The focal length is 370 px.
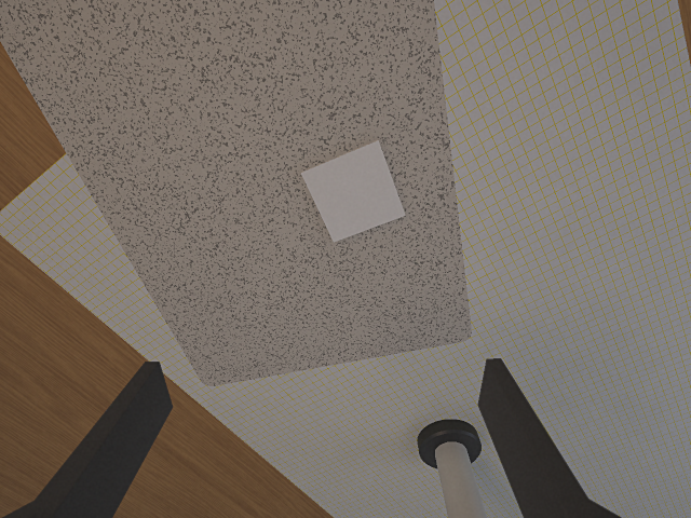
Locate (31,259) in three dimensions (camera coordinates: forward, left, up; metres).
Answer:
(0.412, 0.354, -0.001)

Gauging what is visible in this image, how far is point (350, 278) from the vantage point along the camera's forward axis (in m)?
0.418

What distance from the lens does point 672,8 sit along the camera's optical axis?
0.969ft

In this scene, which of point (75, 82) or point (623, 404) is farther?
point (623, 404)

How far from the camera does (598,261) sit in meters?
0.403

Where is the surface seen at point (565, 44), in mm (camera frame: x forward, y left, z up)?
(308, -185, 181)

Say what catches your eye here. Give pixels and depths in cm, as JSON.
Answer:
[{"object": "tile", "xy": [354, 191], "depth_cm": 36.5}]

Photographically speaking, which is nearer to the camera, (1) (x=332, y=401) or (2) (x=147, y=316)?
(2) (x=147, y=316)

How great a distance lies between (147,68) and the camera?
0.321 m

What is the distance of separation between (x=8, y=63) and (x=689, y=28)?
5.467ft

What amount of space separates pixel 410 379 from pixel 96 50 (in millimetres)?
487

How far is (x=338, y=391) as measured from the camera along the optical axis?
0.501 m

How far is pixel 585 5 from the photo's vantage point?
0.296 metres

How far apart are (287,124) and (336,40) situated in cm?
8.2

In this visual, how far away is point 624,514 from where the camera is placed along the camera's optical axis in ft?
2.061

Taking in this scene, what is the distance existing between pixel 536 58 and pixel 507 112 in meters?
0.046

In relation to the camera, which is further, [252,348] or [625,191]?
[252,348]

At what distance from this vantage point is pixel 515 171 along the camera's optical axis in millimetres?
358
